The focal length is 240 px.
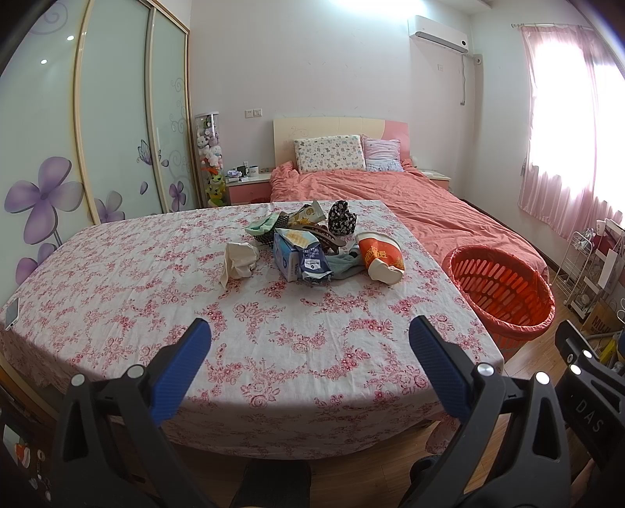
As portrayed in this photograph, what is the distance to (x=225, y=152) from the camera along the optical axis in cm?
223.1

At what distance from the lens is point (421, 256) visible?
42.9cm

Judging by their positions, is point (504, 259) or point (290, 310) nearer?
point (290, 310)

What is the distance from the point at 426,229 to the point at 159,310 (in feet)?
3.899

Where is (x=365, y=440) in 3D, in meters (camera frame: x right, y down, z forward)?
(0.091, 0.308, 0.306)

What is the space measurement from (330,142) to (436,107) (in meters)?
1.516

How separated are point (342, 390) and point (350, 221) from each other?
33.8 centimetres

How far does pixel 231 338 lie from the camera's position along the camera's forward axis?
10.78 inches

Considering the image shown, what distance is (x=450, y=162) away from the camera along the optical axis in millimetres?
2601

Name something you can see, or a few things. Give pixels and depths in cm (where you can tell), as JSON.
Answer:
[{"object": "orange slatted basket", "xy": [502, 288], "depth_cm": 45.8}, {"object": "black patterned pouch", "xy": [342, 218], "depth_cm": 48.6}, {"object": "phone", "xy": [12, 313]}, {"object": "crumpled white tissue", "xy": [239, 259], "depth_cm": 36.1}, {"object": "table", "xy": [117, 297], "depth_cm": 32.2}, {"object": "orange noodle cup", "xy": [379, 256], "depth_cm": 36.1}]

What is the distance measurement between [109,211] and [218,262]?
3.588ft

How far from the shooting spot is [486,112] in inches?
79.70

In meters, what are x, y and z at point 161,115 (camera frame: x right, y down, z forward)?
(-1.186, -1.114, 1.389)

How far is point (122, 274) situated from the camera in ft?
1.259

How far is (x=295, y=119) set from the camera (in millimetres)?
2121

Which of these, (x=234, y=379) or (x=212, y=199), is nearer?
(x=234, y=379)

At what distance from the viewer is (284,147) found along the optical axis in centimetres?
221.5

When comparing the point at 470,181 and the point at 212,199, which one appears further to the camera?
the point at 470,181
